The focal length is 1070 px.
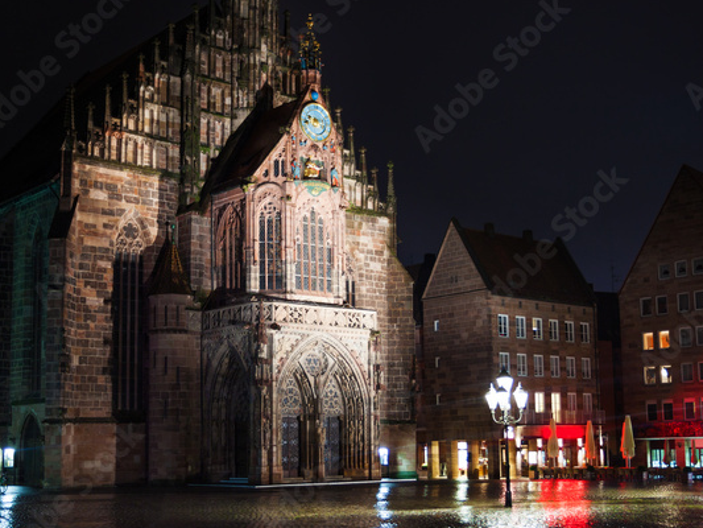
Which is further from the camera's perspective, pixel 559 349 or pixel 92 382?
pixel 559 349

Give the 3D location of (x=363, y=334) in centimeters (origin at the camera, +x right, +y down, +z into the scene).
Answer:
(55, 321, 4835)

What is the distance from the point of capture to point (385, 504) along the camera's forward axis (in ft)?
103

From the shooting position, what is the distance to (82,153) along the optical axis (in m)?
46.5

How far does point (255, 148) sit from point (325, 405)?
12.0 m

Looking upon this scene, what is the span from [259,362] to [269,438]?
3.18 metres

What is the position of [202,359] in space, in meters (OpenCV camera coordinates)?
(-6.56, 4.23, 47.32)

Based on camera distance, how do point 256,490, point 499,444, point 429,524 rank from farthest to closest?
point 499,444, point 256,490, point 429,524

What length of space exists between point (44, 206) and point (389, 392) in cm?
1862

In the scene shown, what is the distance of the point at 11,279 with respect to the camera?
5235 centimetres

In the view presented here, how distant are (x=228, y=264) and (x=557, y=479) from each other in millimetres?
22764

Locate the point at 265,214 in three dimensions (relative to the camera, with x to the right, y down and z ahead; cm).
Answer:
(-375, -217, 4706)

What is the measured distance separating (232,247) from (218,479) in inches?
400

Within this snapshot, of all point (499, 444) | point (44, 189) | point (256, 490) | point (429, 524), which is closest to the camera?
point (429, 524)

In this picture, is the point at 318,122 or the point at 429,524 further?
the point at 318,122

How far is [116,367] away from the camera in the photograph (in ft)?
154

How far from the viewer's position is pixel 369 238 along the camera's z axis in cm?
5327

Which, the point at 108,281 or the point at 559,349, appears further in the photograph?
the point at 559,349

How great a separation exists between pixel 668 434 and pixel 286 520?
1883 inches

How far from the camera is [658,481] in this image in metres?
51.8

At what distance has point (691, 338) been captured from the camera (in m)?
67.7

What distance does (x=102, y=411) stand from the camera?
45807 mm

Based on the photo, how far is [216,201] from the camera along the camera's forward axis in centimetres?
4815
